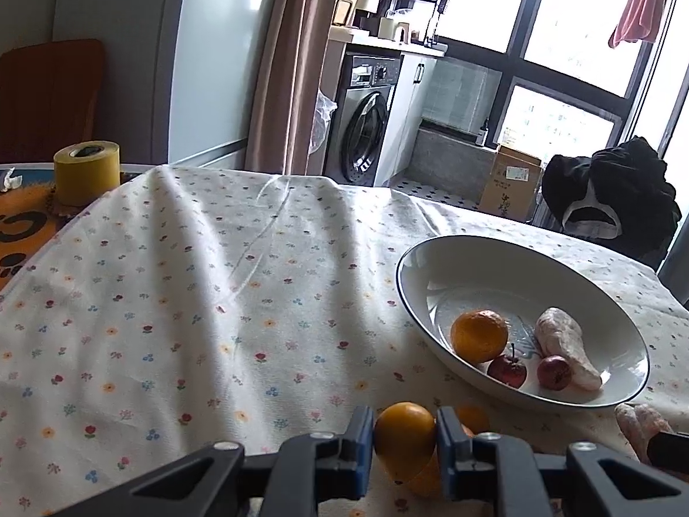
If the yellow tape roll is towed to the right on screen, is it being pulled toward the small orange fruit near (479, 332)?
a) yes
b) no
a

To keep a napkin apart from the yellow tape roll, which side of the photo, right or left, should it be placed on?
a) right
b) left
a

